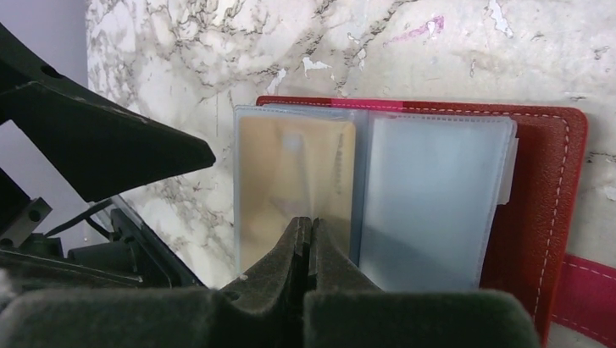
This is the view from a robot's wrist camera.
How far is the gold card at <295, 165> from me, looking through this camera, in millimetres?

around 153 millimetres

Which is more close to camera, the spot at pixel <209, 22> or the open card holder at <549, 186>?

the open card holder at <549, 186>

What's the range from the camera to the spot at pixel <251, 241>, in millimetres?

around 170 millimetres

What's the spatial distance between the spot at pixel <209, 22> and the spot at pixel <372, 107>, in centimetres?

around 16.1 centimetres

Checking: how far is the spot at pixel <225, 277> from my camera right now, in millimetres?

around 267 millimetres

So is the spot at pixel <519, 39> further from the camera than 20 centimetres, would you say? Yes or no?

no

